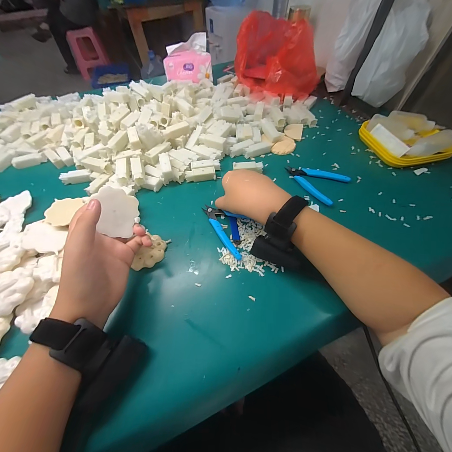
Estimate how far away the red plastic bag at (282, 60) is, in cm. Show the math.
Edges: (268, 13), (268, 93)
True size ≈ 21.9 cm
Size in the image = 93 - 13 = 80 px
Focal length ≈ 200 px
Depth = focal length × true size / size in the image = 200 × 21.9 / 80 = 54.8 cm
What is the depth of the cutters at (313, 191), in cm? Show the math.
Edges: (285, 168), (332, 203)
True size ≈ 11.8 cm
Size in the image = √((332 - 285)² + (203 - 168)²) = 59 px
Depth = focal length × true size / size in the image = 200 × 11.8 / 59 = 40.0 cm
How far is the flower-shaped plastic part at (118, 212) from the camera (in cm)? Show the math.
Edges: (115, 188), (115, 238)
True size ≈ 6.7 cm
Size in the image = 238 - 188 = 50 px
Depth = focal length × true size / size in the image = 200 × 6.7 / 50 = 26.8 cm
